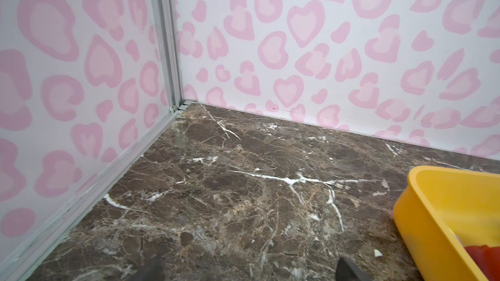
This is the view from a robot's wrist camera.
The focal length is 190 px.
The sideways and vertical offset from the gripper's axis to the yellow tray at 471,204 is 0.329 metres right and 0.096 metres down.
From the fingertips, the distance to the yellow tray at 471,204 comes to 0.378 metres.
